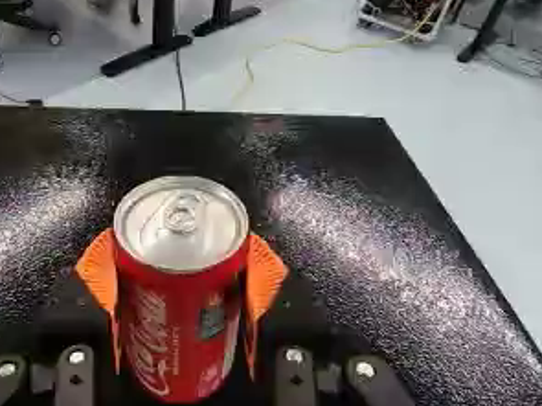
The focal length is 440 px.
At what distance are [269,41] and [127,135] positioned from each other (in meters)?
2.247

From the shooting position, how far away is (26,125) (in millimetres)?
402

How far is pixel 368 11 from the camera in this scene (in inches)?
110.75

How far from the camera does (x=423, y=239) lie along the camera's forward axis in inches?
15.98

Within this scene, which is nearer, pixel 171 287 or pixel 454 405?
pixel 171 287

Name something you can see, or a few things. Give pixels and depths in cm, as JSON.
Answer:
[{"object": "red drink can", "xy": [182, 316], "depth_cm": 17.2}]

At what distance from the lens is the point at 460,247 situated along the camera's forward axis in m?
0.409

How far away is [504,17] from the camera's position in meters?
3.079

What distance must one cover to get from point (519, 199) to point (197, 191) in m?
1.953

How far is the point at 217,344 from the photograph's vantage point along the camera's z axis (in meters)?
0.195

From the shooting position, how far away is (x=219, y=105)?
1944 millimetres

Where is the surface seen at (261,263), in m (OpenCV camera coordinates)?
(-0.004, 0.024, 0.176)

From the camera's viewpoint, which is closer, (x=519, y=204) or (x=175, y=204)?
(x=175, y=204)

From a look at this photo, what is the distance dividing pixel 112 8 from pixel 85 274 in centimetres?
274.2

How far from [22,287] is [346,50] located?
2.550 m

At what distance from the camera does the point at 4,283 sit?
0.282m

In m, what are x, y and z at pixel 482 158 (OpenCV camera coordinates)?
(0.866, -0.190, 2.040)
